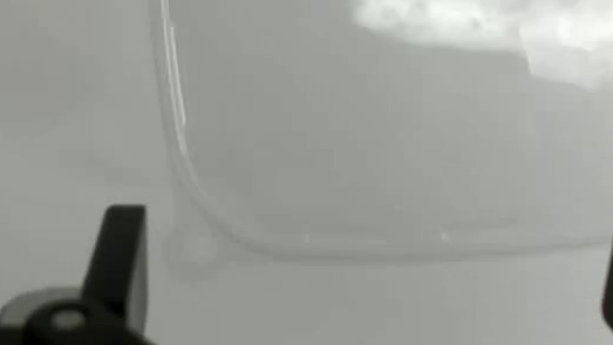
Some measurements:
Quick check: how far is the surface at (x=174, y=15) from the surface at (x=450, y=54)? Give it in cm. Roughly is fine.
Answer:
13 cm.
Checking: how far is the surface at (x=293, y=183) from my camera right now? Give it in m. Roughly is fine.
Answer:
0.42 m.
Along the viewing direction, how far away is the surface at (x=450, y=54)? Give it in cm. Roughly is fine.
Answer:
39 cm.
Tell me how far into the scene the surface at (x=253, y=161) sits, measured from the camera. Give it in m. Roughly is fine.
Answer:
0.41 m.
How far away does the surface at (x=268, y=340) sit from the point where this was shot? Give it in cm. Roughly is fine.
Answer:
47 cm.
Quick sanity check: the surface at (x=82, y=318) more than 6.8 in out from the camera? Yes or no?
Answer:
No.
